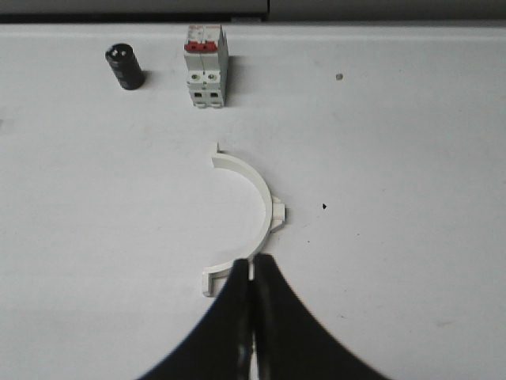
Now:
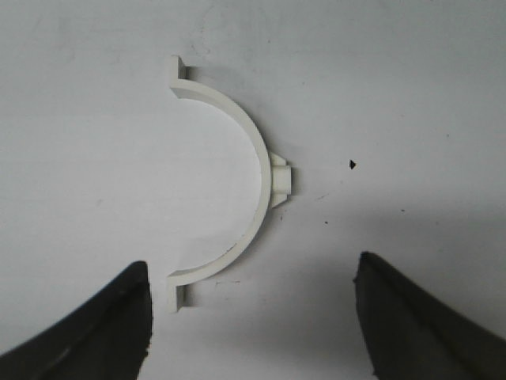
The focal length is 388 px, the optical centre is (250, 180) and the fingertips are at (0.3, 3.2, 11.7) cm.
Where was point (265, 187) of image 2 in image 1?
[267, 218]
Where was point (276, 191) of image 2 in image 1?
[275, 217]
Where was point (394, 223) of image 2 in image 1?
[352, 242]
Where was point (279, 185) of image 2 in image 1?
[277, 213]
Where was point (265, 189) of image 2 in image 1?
[267, 219]
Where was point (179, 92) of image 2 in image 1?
[216, 161]
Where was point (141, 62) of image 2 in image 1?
[193, 148]
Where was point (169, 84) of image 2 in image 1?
[211, 156]
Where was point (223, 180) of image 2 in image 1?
[240, 215]
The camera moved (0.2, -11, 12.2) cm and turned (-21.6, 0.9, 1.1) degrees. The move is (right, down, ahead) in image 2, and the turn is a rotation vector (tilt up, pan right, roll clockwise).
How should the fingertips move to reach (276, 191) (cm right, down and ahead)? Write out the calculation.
Match in image 1: (275, 217)
Lens distortion: small
Corrected for the turn = (275, 217) rotated by (21.6, -0.9, -1.1) degrees = (269, 67)
Disparity in y = 67 - 191 = -124 px
Pixels from centre = 67 - 180 = -113 px
Depth = (focal length × move down - pixels from centre × move ahead) / disparity = (388 × (-11) - (-113) × 12.2) / (-124) = (-4268 - (-1378.6)) / (-124) = -2889.4 / (-124) = 23.3 cm
Right of the camera = (x - centre x) × depth / focal length = (276 - 250) × 23.3 / 388 = 1.6 cm
Down from the camera = (y - centre y) × depth / focal length = (191 - 180) × 23.3 / 388 = 0.7 cm
Offset = (right, down, depth) - fingertips = (1.6, 0.7, 23.3) - (0.3, 3.2, 11.7) = (1.3, -2.5, 11.6) cm
Between the fingers? no
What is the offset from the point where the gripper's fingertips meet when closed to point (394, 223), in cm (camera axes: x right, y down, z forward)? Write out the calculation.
Match in image 1: (352, 242)
Lens distortion: small
Corrected for the turn = (352, 242) rotated by (21.6, -0.9, -1.1) degrees = (346, 92)
Disparity in y = 92 - 223 = -131 px
Pixels from centre = 92 - 180 = -88 px
Depth = (focal length × move down - pixels from centre × move ahead) / disparity = (388 × (-11) - (-88) × 12.2) / (-131) = (-4268 - (-1073.6)) / (-131) = -3194.4 / (-131) = 24.4 cm
Right of the camera = (x - centre x) × depth / focal length = (394 - 250) × 24.4 / 388 = 9.1 cm
Down from the camera = (y - centre y) × depth / focal length = (223 - 180) × 24.4 / 388 = 2.7 cm
Offset = (right, down, depth) - fingertips = (9.1, 2.7, 24.4) - (0.3, 3.2, 11.7) = (8.8, -0.5, 12.7) cm
Between the fingers? no
